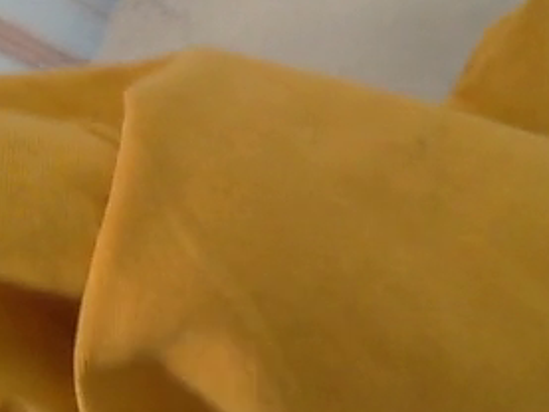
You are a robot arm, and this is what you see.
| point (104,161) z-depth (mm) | 120 |
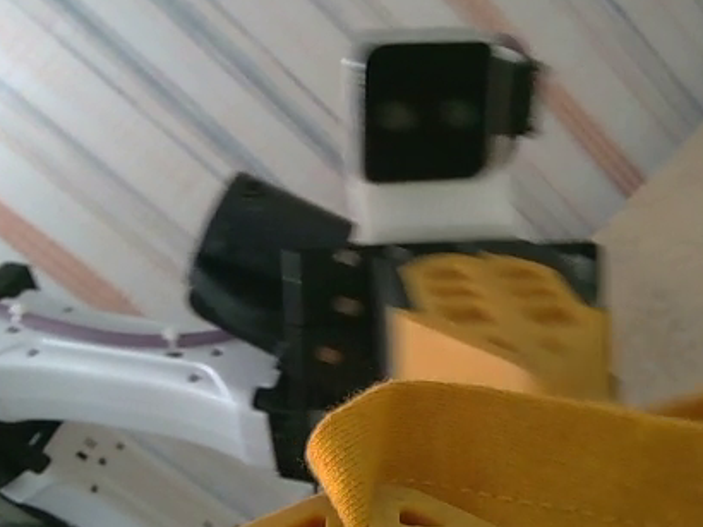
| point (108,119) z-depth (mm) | 727 |
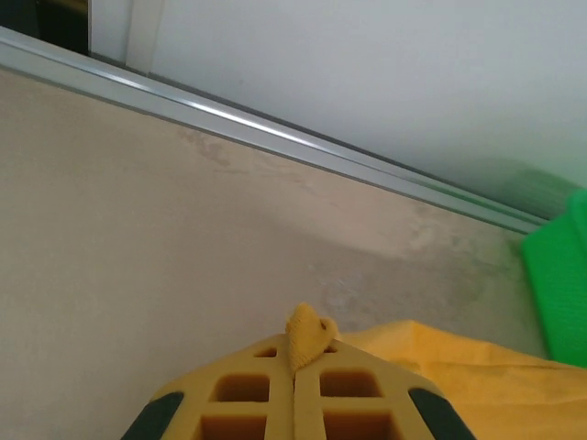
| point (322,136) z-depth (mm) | 499 |
